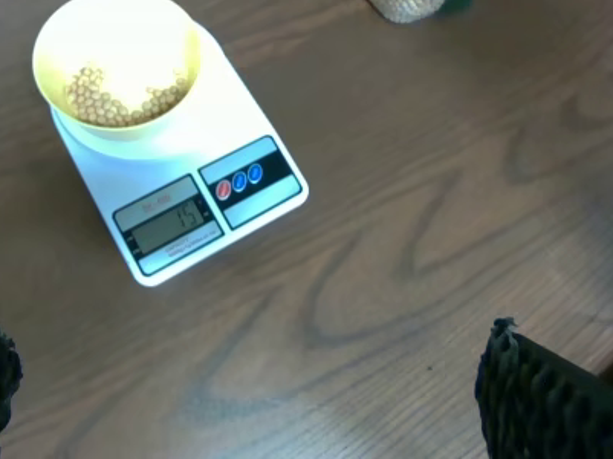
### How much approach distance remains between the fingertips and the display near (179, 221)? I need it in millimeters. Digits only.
253

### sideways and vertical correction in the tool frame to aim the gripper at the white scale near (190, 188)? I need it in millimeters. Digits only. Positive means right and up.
(-48, -100)

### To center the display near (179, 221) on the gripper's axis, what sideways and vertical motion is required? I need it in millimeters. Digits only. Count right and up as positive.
(-55, -118)

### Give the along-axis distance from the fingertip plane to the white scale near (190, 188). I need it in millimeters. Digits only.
271

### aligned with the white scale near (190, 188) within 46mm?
Nope.

